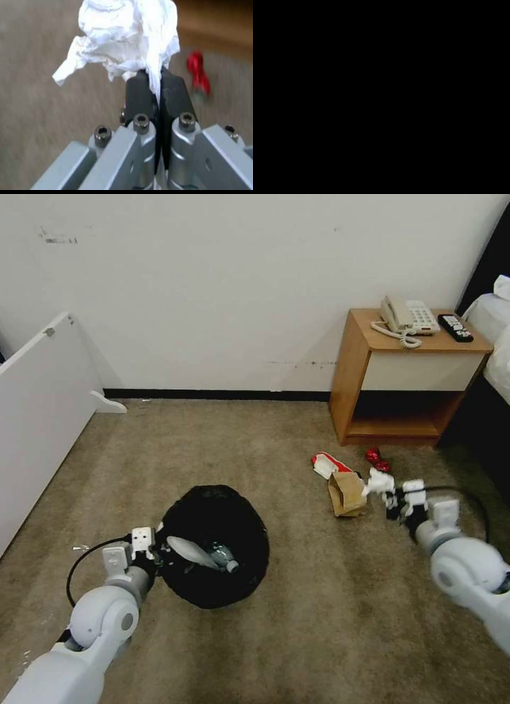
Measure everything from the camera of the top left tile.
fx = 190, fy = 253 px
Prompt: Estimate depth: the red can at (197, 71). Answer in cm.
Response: About 58.5cm

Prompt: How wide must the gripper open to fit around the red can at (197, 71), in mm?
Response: About 46mm

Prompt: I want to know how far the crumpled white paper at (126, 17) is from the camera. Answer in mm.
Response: About 123mm

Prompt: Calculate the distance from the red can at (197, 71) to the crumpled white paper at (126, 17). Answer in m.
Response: About 0.502m

